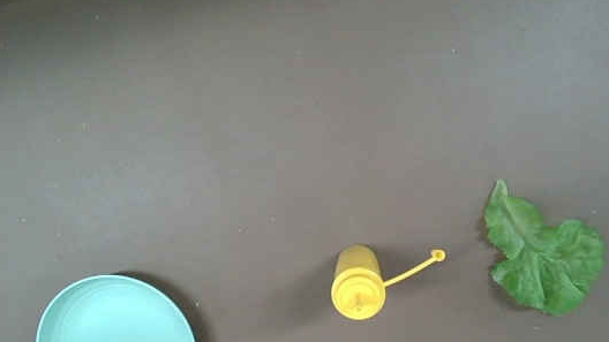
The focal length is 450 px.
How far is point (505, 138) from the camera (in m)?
0.502
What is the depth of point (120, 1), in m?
0.503
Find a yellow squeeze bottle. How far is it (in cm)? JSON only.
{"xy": [359, 286], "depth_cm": 38.1}
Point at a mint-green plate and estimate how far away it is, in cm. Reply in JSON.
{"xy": [112, 336], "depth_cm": 54.8}
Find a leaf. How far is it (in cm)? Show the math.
Location: (548, 271)
Endpoints: (488, 229), (591, 283)
Span in pixels = √((591 − 488)² + (283 − 229)²) = 116 px
Actual span ≈ 13.6 cm
Distance from the camera = focal length × actual span / span in pixels = 450 × 13.6 / 116 = 52.8 cm
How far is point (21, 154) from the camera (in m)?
0.533
